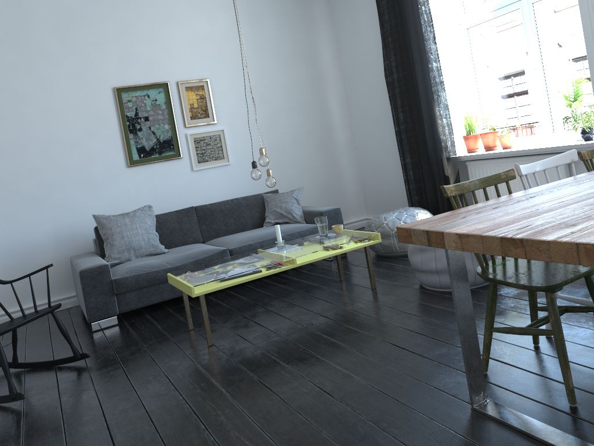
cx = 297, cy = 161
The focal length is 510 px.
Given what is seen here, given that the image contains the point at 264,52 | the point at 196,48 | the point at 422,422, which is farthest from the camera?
the point at 264,52

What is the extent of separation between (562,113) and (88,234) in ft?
14.7

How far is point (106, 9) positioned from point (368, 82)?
9.63 ft

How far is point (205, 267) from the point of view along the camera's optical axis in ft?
36.4

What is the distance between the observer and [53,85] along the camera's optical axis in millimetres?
4879

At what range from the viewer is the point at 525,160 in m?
4.29

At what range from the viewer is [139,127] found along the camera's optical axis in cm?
522

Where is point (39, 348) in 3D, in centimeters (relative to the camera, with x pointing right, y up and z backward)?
(-187, -135, -370)

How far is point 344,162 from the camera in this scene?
634cm

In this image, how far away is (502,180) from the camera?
92.9 inches

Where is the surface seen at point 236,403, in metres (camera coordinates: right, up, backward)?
(-0.27, -1.09, -2.31)

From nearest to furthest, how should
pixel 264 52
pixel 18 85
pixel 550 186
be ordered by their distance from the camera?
pixel 550 186, pixel 18 85, pixel 264 52

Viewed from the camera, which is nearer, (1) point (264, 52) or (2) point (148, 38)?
(2) point (148, 38)

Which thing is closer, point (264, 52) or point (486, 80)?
point (486, 80)

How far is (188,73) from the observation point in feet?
18.0

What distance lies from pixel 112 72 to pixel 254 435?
4055mm

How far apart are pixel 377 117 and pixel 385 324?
3.32 m

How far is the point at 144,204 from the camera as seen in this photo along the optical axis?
5198 millimetres

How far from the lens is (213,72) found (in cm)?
563

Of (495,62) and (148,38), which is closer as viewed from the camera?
(495,62)

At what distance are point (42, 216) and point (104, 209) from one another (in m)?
0.55

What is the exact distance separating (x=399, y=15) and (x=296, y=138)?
6.02 ft

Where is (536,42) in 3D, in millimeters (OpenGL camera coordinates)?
(2124, 1061, -4524)
